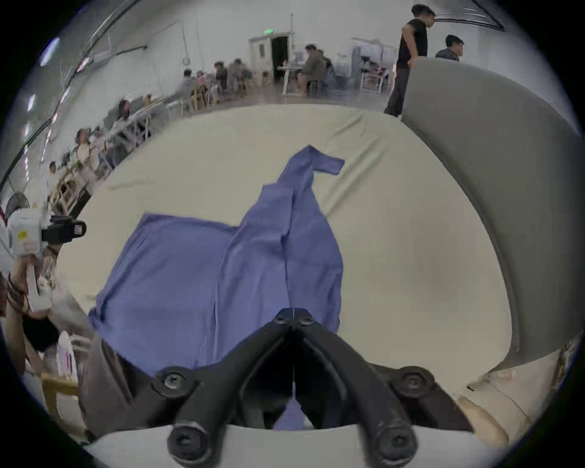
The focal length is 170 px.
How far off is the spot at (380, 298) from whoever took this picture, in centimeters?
26.5 centimeters

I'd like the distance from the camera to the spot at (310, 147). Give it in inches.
21.1 inches

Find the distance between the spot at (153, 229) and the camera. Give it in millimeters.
379 millimeters

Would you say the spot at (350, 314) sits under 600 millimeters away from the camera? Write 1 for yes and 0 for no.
1

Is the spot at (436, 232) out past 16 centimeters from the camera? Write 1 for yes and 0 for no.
1

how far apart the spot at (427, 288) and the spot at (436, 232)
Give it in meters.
0.164 meters

